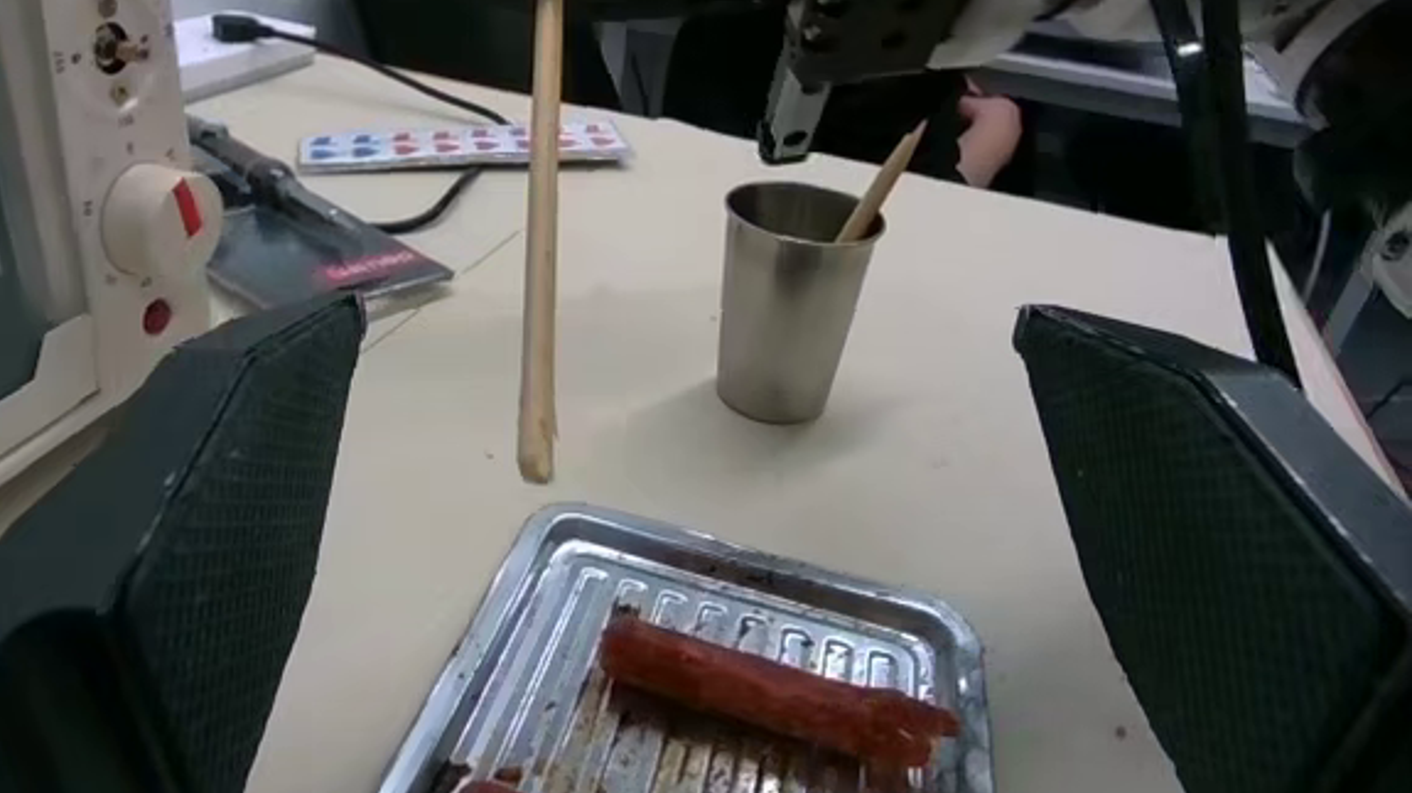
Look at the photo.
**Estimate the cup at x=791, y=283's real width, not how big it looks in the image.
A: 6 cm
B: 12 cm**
A

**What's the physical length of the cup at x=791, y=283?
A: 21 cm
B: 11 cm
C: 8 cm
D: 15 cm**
B

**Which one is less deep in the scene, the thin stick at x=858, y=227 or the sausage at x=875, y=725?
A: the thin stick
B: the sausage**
B

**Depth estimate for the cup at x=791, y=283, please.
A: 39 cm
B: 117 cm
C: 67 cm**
A

